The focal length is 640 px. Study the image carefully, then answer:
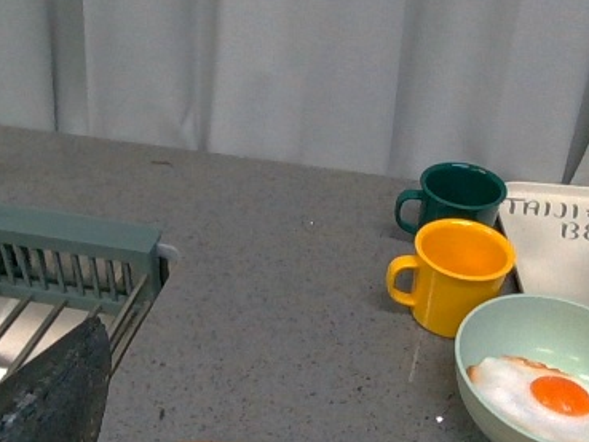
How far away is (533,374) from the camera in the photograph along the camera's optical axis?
16.94 inches

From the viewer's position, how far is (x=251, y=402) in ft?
1.416

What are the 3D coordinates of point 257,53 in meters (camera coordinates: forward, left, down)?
(0.657, 0.037, -0.172)

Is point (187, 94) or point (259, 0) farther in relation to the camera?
point (187, 94)

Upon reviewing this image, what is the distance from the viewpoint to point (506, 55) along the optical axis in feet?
1.997

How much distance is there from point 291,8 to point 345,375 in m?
0.362

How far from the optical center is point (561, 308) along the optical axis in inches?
17.37

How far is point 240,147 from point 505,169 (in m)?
0.292

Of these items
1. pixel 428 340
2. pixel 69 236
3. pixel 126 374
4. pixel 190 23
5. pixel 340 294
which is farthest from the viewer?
pixel 190 23

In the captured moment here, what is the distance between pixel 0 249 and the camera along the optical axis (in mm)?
612

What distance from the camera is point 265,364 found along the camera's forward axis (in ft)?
1.517

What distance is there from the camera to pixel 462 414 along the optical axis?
42.7 centimetres

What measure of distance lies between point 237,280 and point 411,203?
187 mm

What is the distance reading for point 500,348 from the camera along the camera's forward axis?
446mm

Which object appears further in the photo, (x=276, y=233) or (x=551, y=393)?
(x=276, y=233)

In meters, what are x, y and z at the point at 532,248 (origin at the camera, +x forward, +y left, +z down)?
(0.595, -0.225, 0.026)

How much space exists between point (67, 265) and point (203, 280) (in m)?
0.155

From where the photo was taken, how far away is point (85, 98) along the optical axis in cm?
74.3

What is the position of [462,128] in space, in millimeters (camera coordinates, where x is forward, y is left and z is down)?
(664, -176, -97)

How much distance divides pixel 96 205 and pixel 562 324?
440mm

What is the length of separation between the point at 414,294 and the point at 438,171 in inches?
5.27

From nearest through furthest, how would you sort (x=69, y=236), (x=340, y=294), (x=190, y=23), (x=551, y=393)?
(x=551, y=393)
(x=340, y=294)
(x=69, y=236)
(x=190, y=23)

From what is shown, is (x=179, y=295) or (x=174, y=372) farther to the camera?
(x=179, y=295)
